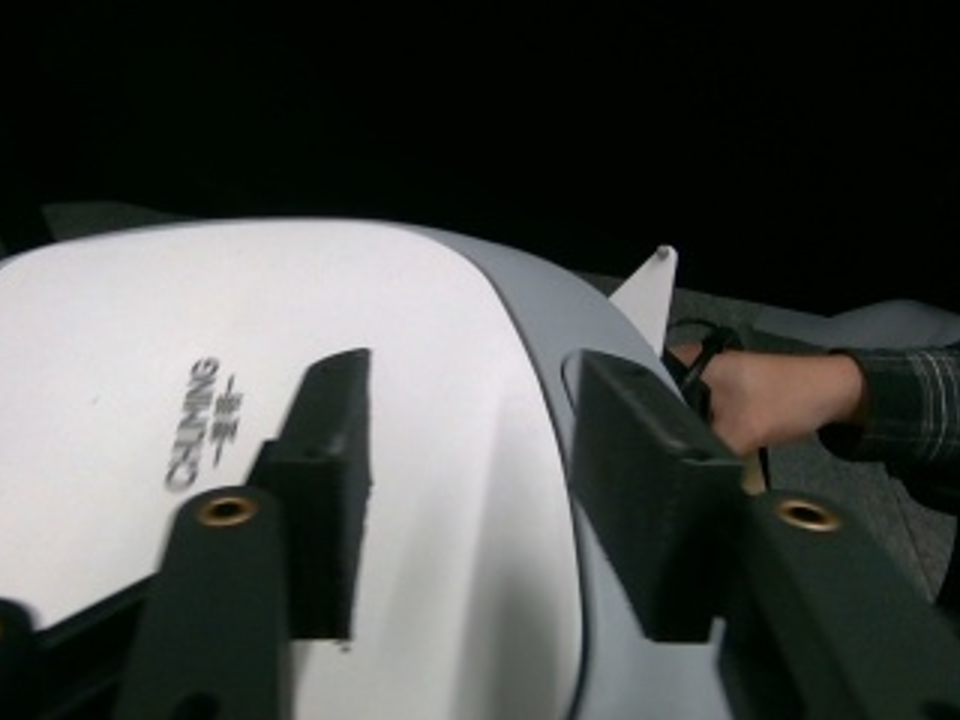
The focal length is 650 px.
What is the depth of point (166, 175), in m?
1.67
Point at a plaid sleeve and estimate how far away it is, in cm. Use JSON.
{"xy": [955, 406], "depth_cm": 37.7}
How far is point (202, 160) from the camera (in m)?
1.60
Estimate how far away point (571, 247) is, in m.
1.48
